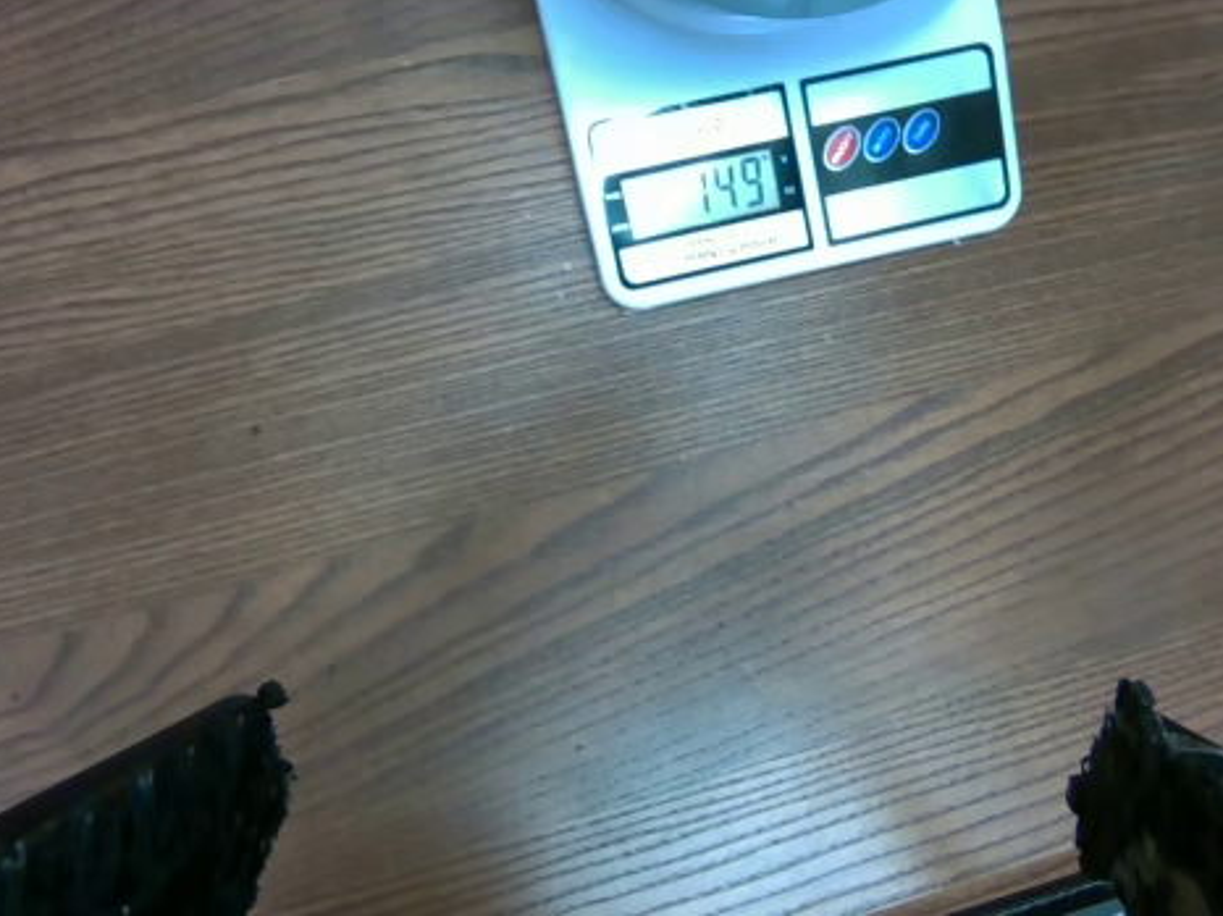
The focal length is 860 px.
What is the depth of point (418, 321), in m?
0.302
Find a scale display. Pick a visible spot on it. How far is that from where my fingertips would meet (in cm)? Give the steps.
Where the fingertips would meet: at (691, 747), depth ≈ 9.5 cm
Scale display: at (707, 192), depth ≈ 29.2 cm
Ahead = object depth − fingertip depth = 29.2 − 9.5 = 19.7 cm
Right of the fingertips ≈ 0.3 cm
Down from the fingertips ≈ -12.0 cm
Total distance = √(ahead² + right² + down²) = √(19.7² + 0.3² + (-12.0)²) = 23.1 cm
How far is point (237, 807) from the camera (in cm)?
8.8
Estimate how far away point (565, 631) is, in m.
0.317
